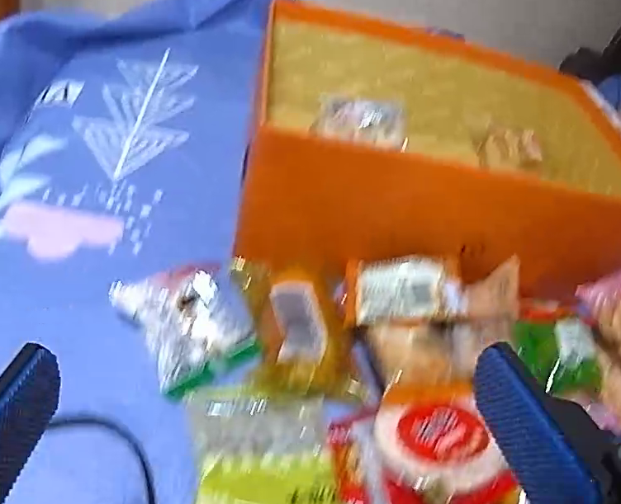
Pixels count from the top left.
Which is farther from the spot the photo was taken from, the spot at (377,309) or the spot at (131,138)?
the spot at (131,138)
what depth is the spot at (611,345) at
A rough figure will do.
roughly 304 mm
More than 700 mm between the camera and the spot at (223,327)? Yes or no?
no
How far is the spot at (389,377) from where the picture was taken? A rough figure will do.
roughly 278 mm
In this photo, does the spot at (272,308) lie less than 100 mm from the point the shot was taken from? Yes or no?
no
